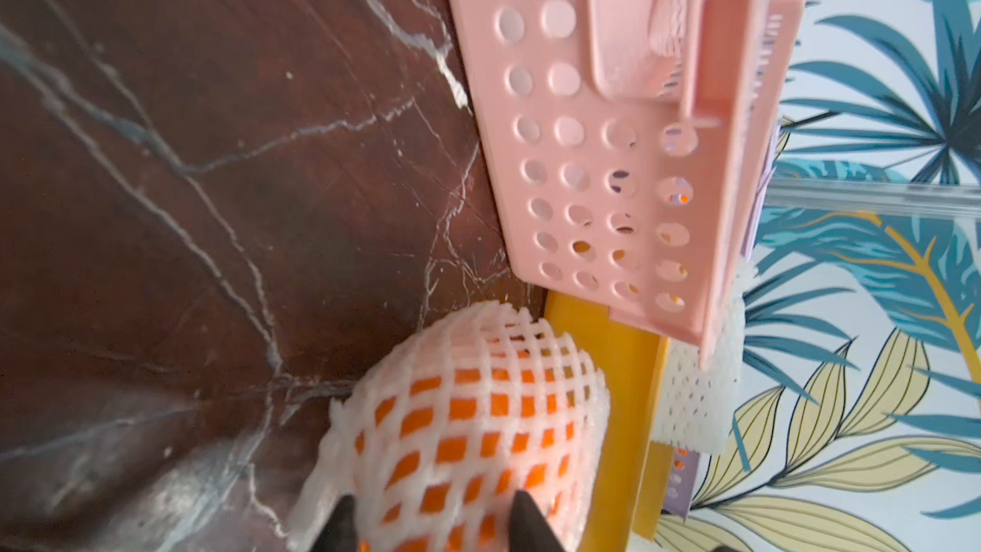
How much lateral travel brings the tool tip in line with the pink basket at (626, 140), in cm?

Right 5.4cm.

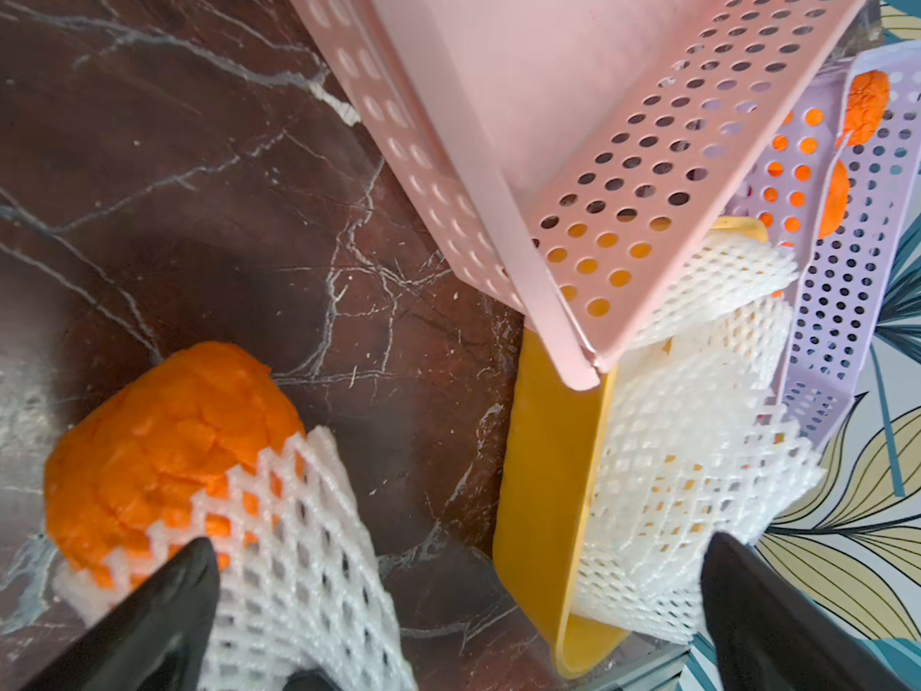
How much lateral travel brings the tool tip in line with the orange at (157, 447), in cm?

Left 7.3cm.

